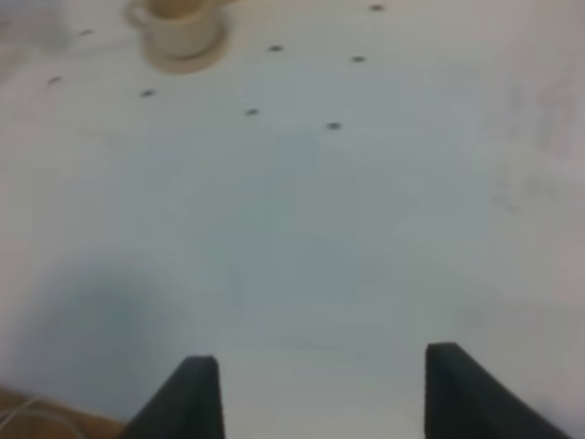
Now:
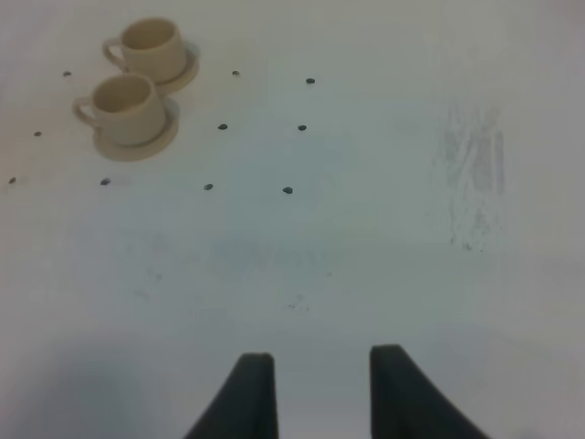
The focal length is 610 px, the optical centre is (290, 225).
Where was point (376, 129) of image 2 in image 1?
[439, 70]
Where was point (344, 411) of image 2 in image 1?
[362, 362]
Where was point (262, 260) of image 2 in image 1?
[299, 196]
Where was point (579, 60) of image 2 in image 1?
out of view
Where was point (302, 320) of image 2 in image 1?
[331, 264]
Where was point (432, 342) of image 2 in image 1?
[463, 306]
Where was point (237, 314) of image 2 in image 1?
[266, 248]
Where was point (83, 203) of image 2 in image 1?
[124, 112]
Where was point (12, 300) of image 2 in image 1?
[45, 201]
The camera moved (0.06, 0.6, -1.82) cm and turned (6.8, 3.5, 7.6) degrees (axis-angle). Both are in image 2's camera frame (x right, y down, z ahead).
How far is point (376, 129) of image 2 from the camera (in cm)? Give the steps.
Match in image 1: (439, 70)
Lens distortion: small
Without the rotation = (439, 70) rotated by (-6.8, -3.5, -7.6) degrees = (381, 131)
Shift in x = 381 − 376 = 5 px, too small to triangulate
Depth ≈ 51.8 cm
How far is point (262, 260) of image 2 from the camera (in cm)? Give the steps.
Match in image 1: (299, 196)
Lens distortion: small
Without the rotation = (299, 196) rotated by (-6.8, -3.5, -7.6) degrees = (263, 270)
Shift in y = 270 − 260 = 10 px
Pixels from centre = 270 − 225 = 45 px
Depth = (focal length × move down − pixels from centre × move ahead) / shift = (610 × 0.6 − 45 × (-1.82)) / 10 = (366 − (-81.9)) / 10 = 447.9 / 10 = 44.8 cm
